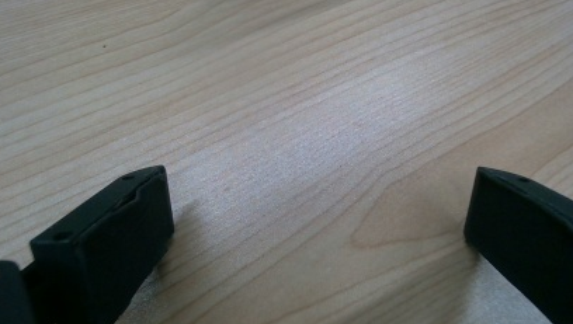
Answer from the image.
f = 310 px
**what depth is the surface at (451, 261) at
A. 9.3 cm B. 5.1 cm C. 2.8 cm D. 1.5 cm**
A.

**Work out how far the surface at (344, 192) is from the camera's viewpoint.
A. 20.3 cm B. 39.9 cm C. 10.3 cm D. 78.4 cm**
C.

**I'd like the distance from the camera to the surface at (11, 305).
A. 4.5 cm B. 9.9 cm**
A.

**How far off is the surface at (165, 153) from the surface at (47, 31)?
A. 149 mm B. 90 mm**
B.

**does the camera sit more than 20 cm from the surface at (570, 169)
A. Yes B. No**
B.

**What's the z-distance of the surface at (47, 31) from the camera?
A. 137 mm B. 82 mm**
A.

